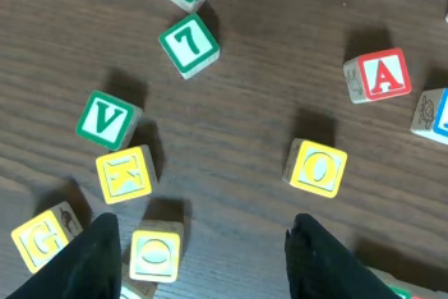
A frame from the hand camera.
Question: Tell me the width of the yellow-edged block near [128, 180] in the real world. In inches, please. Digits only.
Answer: 1.3

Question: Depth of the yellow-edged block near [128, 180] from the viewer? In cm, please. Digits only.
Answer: 25.9

